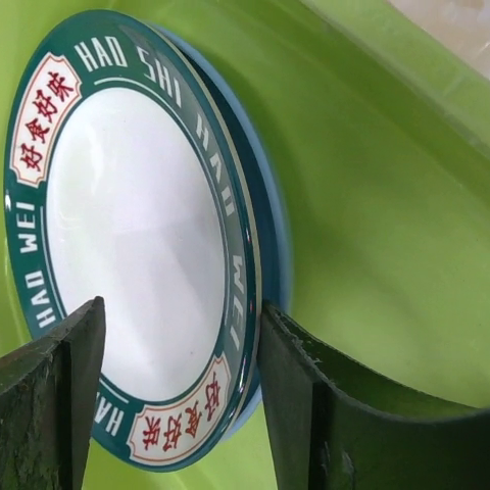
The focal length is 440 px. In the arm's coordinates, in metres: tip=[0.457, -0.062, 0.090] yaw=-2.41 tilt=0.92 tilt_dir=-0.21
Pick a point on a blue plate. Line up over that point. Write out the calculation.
Blue plate: pixel (273, 234)
Going straight down, the gripper lands at: (229, 289)
Gap right in the picture: about 0.023 m
Gap up in the picture: about 0.026 m
Picture right, in the arm's axes = (cos(yaw), sin(yaw)) = (cos(-2.41), sin(-2.41)) = (-0.744, -0.668)
Picture up, in the arm's axes = (-sin(yaw), cos(yaw)) = (0.668, -0.744)
Move = gap right * picture right + gap up * picture up = 0.023 * (-0.744, -0.668) + 0.026 * (0.668, -0.744) = (0.000, -0.035) m
Goal = tip + move = (0.457, -0.062) + (0.000, -0.035) = (0.457, -0.097) m
Distance to move = sqrt(0.000^2 + (-0.035)^2) = 0.035 m
Already lined up (within 0.02 m)? 0.035 >= 0.02, so no
